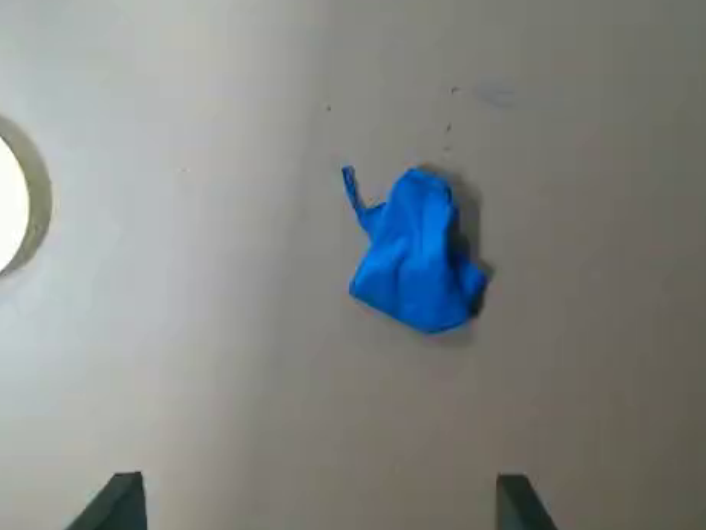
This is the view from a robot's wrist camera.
<question>How far is the point at (x=140, y=147) from where the picture was taken (cm)? Tell me briefly.</question>
<answer>It's about 58 centimetres away.</answer>
<question>How far is the point at (x=65, y=297) from where the picture was taken (cm)? Tell me briefly.</question>
<answer>It's about 61 centimetres away.</answer>
<question>How far is the point at (x=225, y=201) from where the picture was taken (cm)? Tell me briefly.</question>
<answer>It's about 59 centimetres away.</answer>
<question>How far is the point at (x=371, y=285) from where the picture was taken (cm)? Tell me briefly.</question>
<answer>It's about 57 centimetres away.</answer>
<question>How far is the point at (x=460, y=127) from where the picture was taken (cm)? Tell me briefly.</question>
<answer>It's about 58 centimetres away.</answer>
<question>How far is the point at (x=221, y=478) from where the picture was taken (cm)? Tell me briefly.</question>
<answer>It's about 64 centimetres away.</answer>
<question>What distance separates the point at (x=241, y=365) from the camera (cm)? Tell me briefly.</question>
<answer>Looks like 62 centimetres.</answer>
